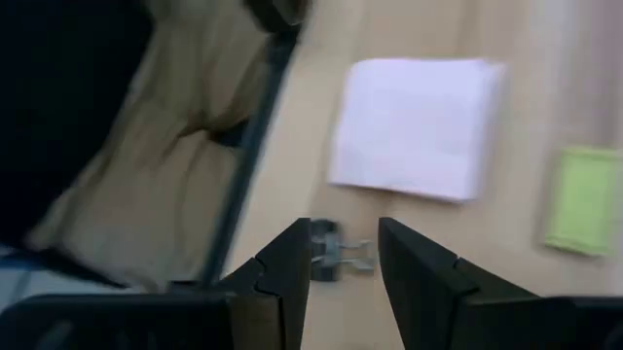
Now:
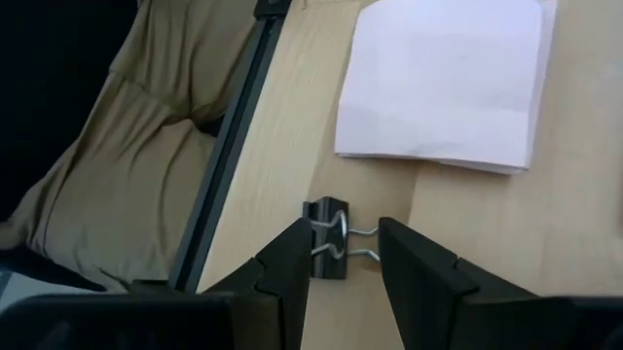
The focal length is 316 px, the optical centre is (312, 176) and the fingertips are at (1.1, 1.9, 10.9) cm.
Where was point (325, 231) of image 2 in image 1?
[322, 244]
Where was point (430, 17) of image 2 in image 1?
[405, 76]
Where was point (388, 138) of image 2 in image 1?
[369, 172]
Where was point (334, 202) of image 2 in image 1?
[327, 222]
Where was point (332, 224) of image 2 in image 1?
[327, 238]
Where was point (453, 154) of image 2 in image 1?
[417, 187]
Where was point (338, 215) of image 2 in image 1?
[331, 233]
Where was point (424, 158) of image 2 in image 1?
[396, 190]
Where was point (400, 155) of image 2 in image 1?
[377, 186]
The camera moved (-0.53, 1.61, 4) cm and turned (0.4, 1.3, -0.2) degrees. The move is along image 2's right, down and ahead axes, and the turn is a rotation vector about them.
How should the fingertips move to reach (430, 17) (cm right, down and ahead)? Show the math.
In image 1: (405, 76)
Lens distortion: small
With the camera's turn undone = (405, 76) rotated by (-0.4, -1.3, 0.2) degrees = (397, 79)
Disparity in y = 79 - 17 = 62 px
Pixels from centre = 79 - 176 = -97 px
Depth = (focal length * move down - pixels from centre * move ahead) / disparity = (316 * 1.61 - (-97) * 4) / 62 = (508.76 - (-388)) / 62 = 896.76 / 62 = 14.5 cm
Right of the camera = (x - centre x) * depth / focal length = (430 - 312) * 14.5 / 316 = 5.4 cm
Down from the camera = (y - centre y) * depth / focal length = (17 - 176) * 14.5 / 316 = -7.3 cm
Offset = (right, down, depth) - fingertips = (5.4, -7.3, 14.5) - (1.1, 1.9, 10.9) = (4.3, -9.2, 3.6) cm
If I closed now, would that point be between the fingertips? no
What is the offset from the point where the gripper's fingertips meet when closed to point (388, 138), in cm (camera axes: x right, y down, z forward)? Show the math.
In image 1: (369, 172)
Lens distortion: small
With the camera's turn undone = (369, 172) rotated by (-0.4, -1.3, 0.2) degrees = (362, 174)
Disparity in y = 174 - 138 = 36 px
Pixels from centre = 174 - 176 = -2 px
Depth = (focal length * move down - pixels from centre * move ahead) / disparity = (316 * 1.61 - (-2) * 4) / 36 = (508.76 - (-8)) / 36 = 516.76 / 36 = 14.4 cm
Right of the camera = (x - centre x) * depth / focal length = (388 - 312) * 14.4 / 316 = 3.5 cm
Down from the camera = (y - centre y) * depth / focal length = (138 - 176) * 14.4 / 316 = -1.7 cm
Offset = (right, down, depth) - fingertips = (3.5, -1.7, 14.4) - (1.1, 1.9, 10.9) = (2.4, -3.6, 3.5) cm
If I closed now, would that point be between the fingertips? no
